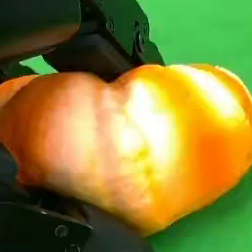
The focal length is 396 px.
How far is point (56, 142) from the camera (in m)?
0.11
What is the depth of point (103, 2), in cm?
11.7
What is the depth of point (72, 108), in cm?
11.3
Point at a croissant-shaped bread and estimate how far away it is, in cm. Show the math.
Location: (139, 145)
Edges: (109, 83), (123, 218)
Apparent span = √((123 - 109)² + (218 - 83)²) = 136 px
Real span ≈ 4.0 cm
Depth = focal length · real span / apparent span = 396 · 4.0 / 136 = 11.6 cm
